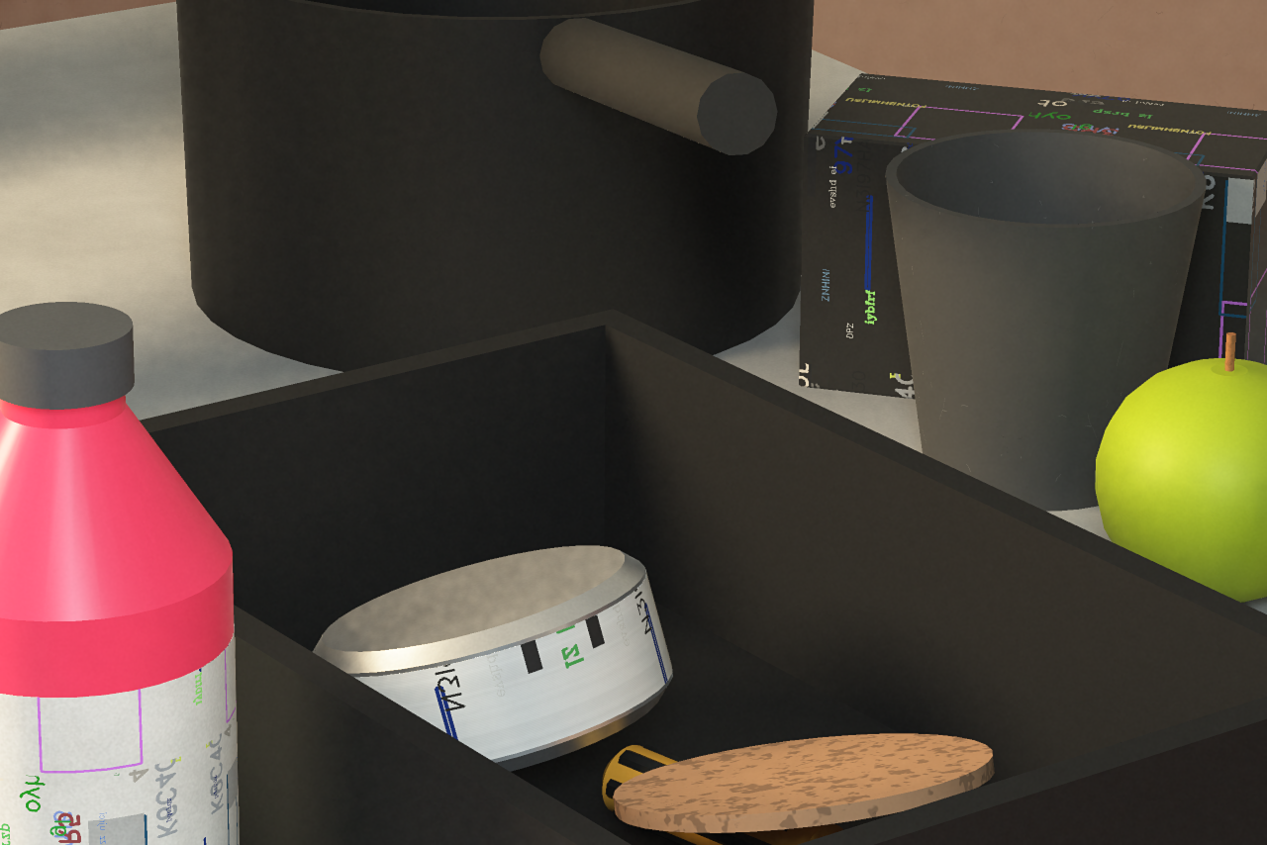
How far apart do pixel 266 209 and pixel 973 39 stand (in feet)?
7.887

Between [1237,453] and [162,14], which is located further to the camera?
[162,14]

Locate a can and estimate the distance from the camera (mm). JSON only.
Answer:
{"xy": [515, 651], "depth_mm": 1175}

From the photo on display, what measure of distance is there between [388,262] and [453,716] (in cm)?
32.9

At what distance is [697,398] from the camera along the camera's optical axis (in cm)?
129.3

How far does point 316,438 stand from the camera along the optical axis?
1.275m

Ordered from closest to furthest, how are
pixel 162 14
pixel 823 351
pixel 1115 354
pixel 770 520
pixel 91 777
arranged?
pixel 91 777, pixel 770 520, pixel 1115 354, pixel 823 351, pixel 162 14

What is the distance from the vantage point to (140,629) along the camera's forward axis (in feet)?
3.358

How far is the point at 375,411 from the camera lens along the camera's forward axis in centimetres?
128.4

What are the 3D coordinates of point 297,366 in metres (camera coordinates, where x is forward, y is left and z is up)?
(1.507, 0.102, 0.017)

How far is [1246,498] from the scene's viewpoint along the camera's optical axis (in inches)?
51.28

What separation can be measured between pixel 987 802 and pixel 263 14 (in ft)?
1.678

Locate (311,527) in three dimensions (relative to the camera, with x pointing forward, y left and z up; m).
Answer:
(1.283, 0.083, -0.027)

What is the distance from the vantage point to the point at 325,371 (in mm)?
1503

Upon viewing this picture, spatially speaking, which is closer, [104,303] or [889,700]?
[889,700]

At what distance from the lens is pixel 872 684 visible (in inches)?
49.44

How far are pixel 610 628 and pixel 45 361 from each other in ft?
0.703

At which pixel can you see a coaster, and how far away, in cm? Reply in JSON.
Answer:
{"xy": [803, 783], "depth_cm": 113.5}

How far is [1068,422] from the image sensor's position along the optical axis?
138.7 centimetres
